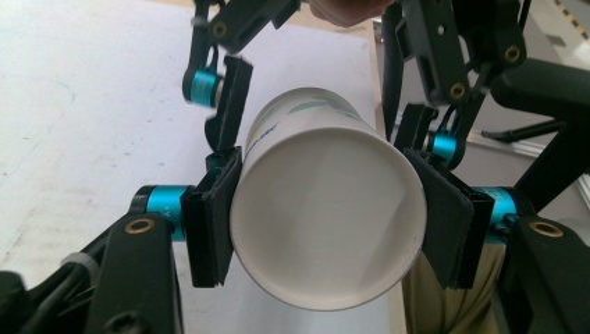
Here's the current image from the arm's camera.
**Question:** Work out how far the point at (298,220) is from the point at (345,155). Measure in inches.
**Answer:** 0.9 in

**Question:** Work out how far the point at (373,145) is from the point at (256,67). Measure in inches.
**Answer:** 12.2 in

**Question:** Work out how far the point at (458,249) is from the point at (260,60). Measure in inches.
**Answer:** 13.4 in

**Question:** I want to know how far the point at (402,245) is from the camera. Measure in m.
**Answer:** 0.084 m

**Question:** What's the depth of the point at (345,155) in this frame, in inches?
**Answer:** 3.1 in

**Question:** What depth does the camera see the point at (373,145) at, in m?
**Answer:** 0.078 m

